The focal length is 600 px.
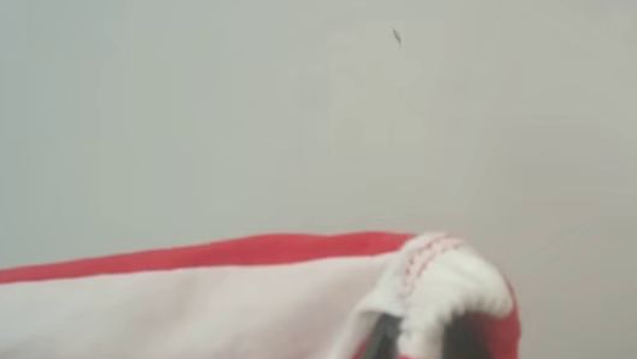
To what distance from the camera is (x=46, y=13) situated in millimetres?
632

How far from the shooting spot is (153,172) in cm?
65.7

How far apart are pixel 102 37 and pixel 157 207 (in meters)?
0.169

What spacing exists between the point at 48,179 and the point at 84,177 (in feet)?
0.215

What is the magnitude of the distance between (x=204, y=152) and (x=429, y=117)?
0.809ft

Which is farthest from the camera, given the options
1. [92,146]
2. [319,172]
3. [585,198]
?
[92,146]

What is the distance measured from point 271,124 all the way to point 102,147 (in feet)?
0.801

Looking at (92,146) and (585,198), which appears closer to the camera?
(585,198)

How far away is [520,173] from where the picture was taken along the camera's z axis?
401 millimetres

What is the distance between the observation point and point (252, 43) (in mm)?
508

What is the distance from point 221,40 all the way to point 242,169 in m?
0.111

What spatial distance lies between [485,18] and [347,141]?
0.494ft

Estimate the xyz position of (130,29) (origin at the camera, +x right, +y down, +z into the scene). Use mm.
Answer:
(-155, -123, 587)

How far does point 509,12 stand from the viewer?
36.9 cm

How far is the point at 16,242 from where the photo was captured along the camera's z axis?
0.899m

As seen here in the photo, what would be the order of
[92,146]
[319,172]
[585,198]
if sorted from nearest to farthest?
1. [585,198]
2. [319,172]
3. [92,146]

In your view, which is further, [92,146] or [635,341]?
[92,146]

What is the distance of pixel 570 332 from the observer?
0.424 metres

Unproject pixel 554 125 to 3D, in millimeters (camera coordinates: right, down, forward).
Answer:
(150, -36, 374)

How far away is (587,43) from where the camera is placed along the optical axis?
1.131 ft

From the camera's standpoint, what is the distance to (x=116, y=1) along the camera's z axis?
58.2 centimetres

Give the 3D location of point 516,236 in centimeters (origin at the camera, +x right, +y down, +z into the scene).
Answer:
(14.3, 3.9, 42.2)

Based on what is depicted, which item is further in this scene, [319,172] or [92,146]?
[92,146]
